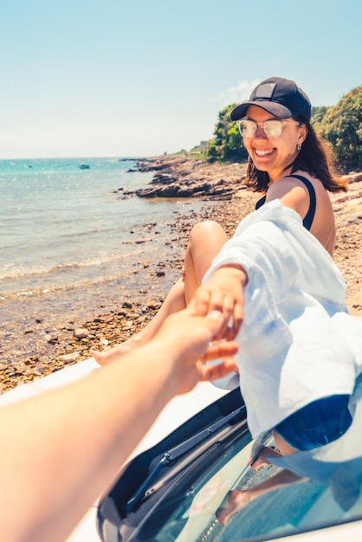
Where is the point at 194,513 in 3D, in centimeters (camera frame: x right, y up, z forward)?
(4, -73, 140)

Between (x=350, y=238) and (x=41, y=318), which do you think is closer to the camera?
(x=41, y=318)

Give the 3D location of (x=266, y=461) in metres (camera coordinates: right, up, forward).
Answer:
(0.27, -0.60, 1.48)

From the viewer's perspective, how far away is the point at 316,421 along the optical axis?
1321 millimetres

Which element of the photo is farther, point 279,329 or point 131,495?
point 131,495

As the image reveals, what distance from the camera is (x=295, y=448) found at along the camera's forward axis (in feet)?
4.53

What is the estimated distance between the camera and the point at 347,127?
22469 millimetres

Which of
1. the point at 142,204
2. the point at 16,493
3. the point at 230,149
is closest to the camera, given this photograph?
the point at 16,493

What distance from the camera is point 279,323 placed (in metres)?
1.24

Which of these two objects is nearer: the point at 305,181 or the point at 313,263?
the point at 313,263

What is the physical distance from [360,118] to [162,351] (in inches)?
965

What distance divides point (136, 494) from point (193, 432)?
382mm

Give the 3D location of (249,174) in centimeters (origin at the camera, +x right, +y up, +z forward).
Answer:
(44, 61, 295)

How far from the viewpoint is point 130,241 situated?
38.3 ft

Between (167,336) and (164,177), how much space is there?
37888 millimetres

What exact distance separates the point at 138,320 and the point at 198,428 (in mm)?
3817

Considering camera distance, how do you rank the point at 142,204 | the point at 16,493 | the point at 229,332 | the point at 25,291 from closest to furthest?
the point at 16,493 < the point at 229,332 < the point at 25,291 < the point at 142,204

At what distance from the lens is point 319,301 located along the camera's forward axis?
57.6 inches

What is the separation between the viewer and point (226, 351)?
1.02 m

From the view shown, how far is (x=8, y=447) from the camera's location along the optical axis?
70 centimetres

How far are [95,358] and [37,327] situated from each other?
11.6ft

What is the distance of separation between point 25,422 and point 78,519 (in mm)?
180

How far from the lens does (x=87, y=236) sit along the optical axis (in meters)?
12.7
